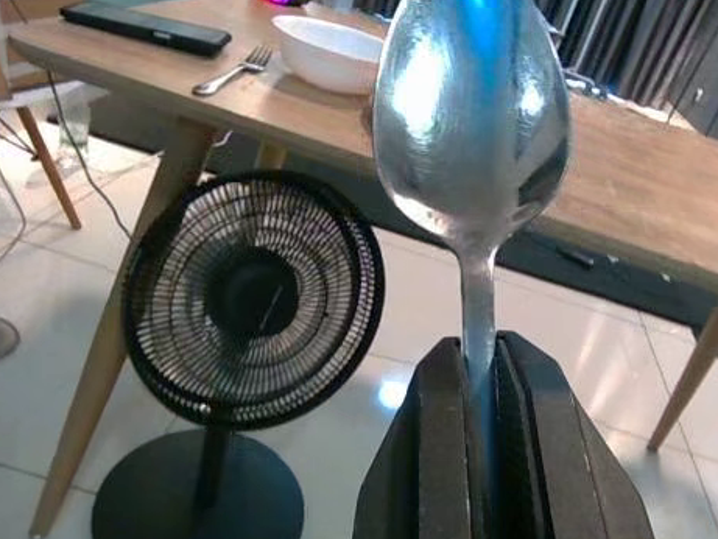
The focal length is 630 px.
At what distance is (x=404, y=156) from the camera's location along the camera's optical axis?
124 mm

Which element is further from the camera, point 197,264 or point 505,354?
point 197,264

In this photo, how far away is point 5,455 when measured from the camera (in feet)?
3.284

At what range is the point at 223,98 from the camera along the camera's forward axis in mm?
581

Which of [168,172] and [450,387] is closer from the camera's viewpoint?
[450,387]

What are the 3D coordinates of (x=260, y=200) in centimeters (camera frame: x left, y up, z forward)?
(10.7, 7.7, 71.0)

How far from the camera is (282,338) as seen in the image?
0.717 metres

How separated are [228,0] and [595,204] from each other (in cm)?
63.0

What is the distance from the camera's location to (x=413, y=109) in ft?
0.406

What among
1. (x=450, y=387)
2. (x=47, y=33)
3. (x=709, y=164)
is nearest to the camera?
(x=450, y=387)

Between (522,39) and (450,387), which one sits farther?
(522,39)

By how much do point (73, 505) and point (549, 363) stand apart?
3.254 feet

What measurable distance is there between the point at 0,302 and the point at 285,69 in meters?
0.940

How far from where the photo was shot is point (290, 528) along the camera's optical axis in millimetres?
952

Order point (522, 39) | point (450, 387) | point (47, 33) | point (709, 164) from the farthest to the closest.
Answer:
point (709, 164)
point (47, 33)
point (522, 39)
point (450, 387)

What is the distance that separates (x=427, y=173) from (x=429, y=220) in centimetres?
1.0

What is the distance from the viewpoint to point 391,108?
0.128 metres

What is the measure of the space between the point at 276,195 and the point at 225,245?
7.9 cm

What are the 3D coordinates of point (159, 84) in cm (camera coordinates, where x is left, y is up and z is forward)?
(17.4, 16.3, 57.1)

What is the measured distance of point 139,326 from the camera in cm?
70.1

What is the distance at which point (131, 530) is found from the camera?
898 millimetres

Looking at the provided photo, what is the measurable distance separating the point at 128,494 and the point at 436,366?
3.182ft

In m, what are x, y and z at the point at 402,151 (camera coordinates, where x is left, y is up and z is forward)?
(-0.009, 0.023, 0.124)
